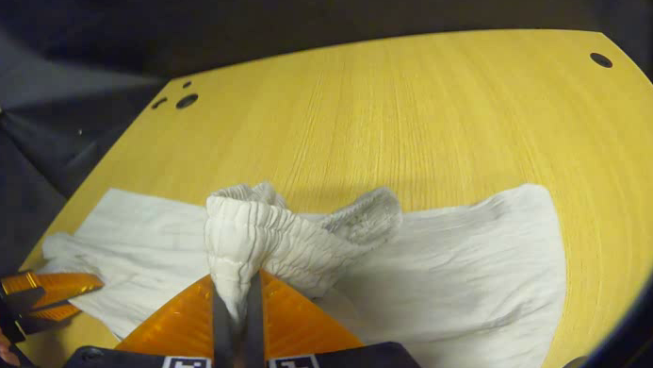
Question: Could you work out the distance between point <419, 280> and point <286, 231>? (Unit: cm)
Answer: 10.8 centimeters

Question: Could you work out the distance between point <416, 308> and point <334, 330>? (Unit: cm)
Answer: 10.2 centimeters

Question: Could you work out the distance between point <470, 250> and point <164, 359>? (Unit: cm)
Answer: 19.1 centimeters

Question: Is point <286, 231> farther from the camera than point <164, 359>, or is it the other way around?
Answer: point <286, 231>

